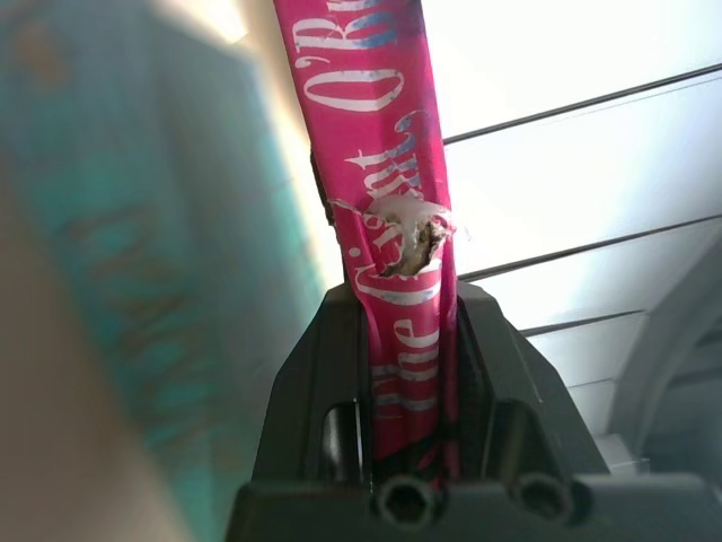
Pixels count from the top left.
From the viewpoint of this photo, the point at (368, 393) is 6.6cm away.
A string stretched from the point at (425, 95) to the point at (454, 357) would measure 4.3cm.
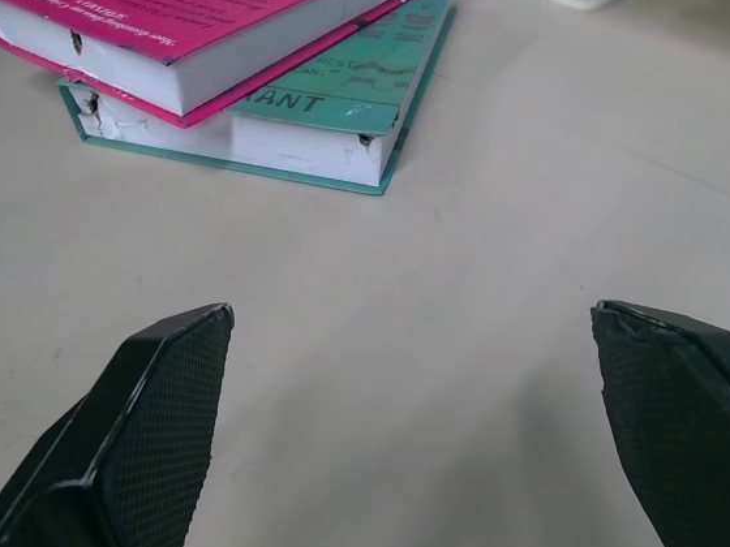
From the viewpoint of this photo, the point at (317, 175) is 22.7cm away.
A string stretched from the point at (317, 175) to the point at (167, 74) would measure 7.2cm.
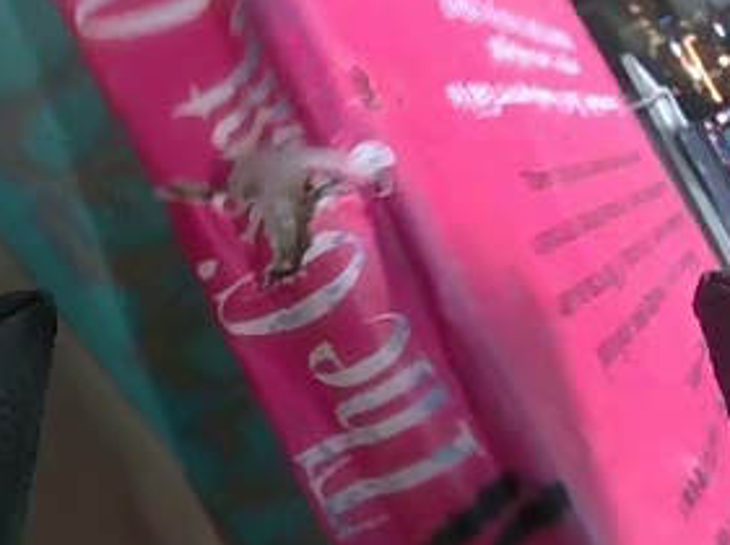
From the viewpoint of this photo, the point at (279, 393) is 9.3cm away.
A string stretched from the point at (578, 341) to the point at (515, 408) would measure 2.8cm.
